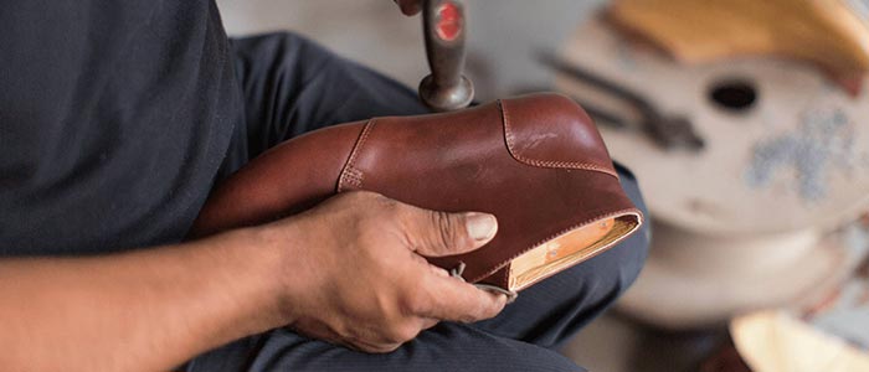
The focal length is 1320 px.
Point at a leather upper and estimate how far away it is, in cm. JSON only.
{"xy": [445, 172], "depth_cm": 83.7}
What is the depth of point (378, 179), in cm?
83.7
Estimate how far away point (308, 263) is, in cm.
77.3
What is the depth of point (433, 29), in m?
0.846
